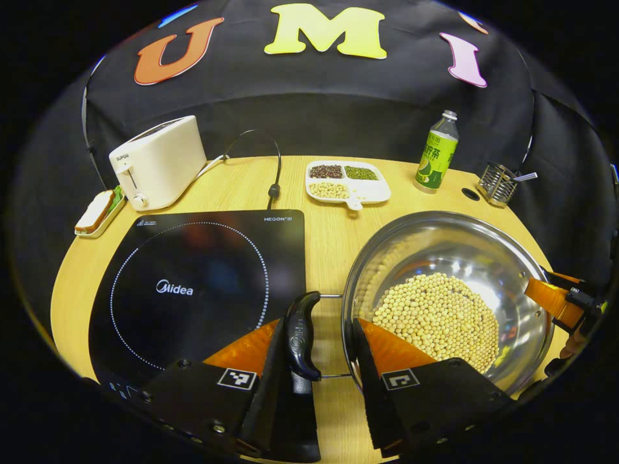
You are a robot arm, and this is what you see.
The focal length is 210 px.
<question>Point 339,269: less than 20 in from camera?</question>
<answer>yep</answer>
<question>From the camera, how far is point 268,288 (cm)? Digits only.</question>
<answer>17.3</answer>
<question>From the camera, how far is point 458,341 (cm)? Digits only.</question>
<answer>14.4</answer>
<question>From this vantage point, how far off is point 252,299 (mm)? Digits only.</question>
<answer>164</answer>
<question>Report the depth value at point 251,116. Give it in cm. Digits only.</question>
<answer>48.3</answer>
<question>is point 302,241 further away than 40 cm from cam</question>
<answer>nope</answer>
